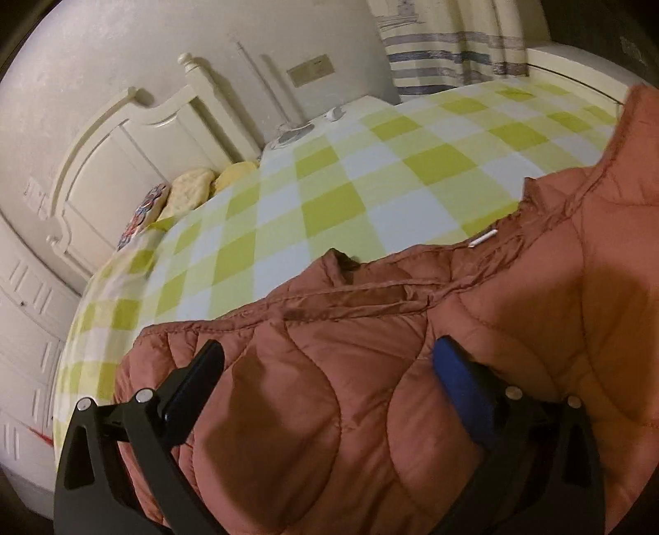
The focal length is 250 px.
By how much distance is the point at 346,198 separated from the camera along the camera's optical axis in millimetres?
237

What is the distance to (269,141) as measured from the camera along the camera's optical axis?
0.988 metres

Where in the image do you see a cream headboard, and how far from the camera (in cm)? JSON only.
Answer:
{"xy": [124, 157], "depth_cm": 81.6}

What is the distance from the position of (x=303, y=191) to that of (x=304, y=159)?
84 millimetres

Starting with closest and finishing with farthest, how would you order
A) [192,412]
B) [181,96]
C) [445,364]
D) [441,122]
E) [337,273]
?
[192,412] → [445,364] → [337,273] → [441,122] → [181,96]

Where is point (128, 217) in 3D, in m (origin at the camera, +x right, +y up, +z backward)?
(-1.089, 0.287, -1.050)

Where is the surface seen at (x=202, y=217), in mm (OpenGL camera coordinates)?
(-208, 88, -377)

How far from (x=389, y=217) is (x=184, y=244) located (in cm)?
31.4

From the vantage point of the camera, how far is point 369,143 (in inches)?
11.30

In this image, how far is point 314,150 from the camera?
33.7 cm

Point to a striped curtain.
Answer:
(453, 45)

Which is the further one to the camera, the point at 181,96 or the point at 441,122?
the point at 181,96

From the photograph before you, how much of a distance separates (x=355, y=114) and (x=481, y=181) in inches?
30.26

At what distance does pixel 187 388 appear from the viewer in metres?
0.076

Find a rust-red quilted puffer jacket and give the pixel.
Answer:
(433, 350)

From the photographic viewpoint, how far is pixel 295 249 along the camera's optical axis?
22.5 centimetres

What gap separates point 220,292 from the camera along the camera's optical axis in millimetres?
237

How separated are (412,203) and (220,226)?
0.249m

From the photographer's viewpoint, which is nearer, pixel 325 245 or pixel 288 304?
pixel 288 304

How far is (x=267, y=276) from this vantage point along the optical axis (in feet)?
0.720
